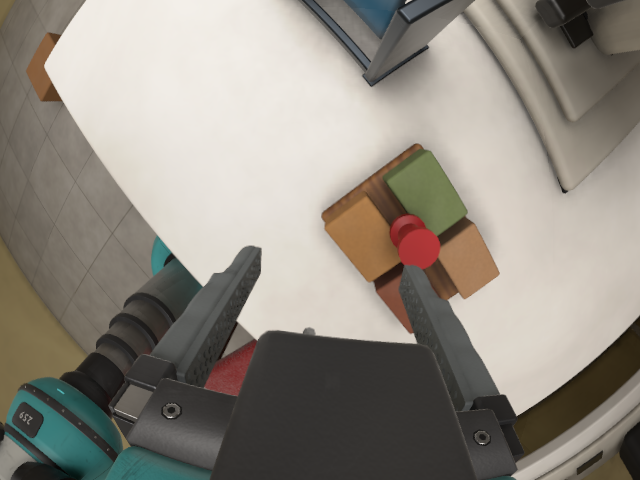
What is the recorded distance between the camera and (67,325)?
1572 mm

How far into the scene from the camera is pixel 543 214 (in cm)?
37.5

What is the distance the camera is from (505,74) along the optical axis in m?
0.31

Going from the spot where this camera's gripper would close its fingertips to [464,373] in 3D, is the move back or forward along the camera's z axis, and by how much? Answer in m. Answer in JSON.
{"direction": "back", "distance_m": 0.086}

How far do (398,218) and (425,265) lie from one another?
0.216ft

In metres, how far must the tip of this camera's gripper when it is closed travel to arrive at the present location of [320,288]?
0.28

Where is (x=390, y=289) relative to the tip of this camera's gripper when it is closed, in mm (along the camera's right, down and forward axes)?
(83, 46, 199)

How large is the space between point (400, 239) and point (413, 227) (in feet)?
0.10

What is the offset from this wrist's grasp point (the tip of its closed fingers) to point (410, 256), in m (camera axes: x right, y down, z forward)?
(0.084, 0.000, 0.120)

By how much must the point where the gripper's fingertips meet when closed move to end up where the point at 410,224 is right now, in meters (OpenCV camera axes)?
(0.094, -0.034, 0.151)

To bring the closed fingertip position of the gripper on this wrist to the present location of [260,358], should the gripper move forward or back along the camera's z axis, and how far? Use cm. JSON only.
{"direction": "back", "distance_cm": 12.6}

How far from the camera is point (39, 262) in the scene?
1402mm

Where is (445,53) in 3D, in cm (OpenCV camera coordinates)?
(16.4, -24.4, 31.1)

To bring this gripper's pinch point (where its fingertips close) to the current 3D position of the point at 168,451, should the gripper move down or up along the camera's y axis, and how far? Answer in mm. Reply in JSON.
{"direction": "down", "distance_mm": 23}

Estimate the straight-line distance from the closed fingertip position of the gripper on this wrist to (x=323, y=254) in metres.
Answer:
0.25

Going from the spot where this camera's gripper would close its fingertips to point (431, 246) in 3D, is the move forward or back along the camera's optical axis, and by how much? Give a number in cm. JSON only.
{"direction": "forward", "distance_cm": 11.5}

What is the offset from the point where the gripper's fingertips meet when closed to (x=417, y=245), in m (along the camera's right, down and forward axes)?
(0.090, -0.011, 0.115)

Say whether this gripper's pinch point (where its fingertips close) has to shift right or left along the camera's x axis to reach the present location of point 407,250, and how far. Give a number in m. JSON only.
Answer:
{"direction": "right", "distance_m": 0.080}

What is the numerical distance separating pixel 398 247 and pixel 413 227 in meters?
0.04

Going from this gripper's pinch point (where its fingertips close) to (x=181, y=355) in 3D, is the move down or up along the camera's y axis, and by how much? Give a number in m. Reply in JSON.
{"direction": "down", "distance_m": 0.018}
